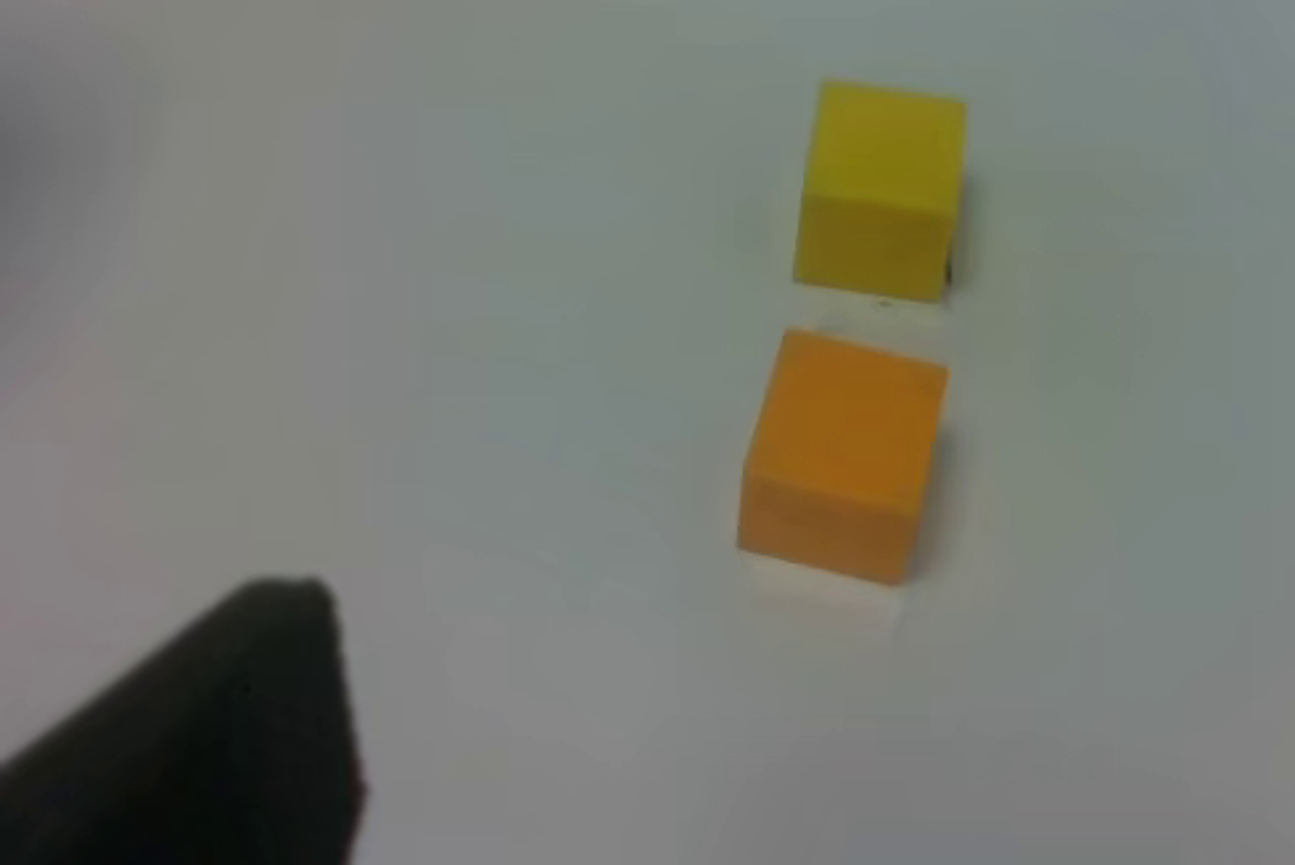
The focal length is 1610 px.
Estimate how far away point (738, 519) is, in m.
0.377
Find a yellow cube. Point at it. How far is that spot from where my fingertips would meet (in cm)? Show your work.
Where the fingertips would meet: at (884, 633), depth ≈ 12.0 cm
Yellow cube: at (881, 181), depth ≈ 41.2 cm
Forward = object depth − fingertip depth = 41.2 − 12.0 = 29.2 cm
Right of the fingertips ≈ 0.5 cm
Down from the fingertips ≈ -4.3 cm
Straight-line distance = √(forward² + right² + down²) = √(29.2² + 0.5² + (-4.3)²) = 29.5 cm
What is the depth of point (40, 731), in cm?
34.2
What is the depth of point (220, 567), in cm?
36.9
